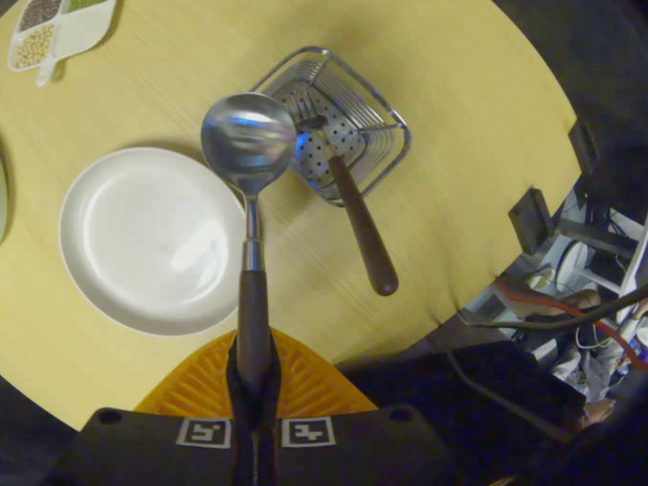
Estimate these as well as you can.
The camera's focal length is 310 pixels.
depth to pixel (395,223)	298 millimeters
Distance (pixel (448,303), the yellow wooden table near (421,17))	369 millimeters
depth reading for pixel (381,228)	297 millimeters
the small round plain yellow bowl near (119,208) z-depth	not visible
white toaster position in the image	not found
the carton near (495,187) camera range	carton not found
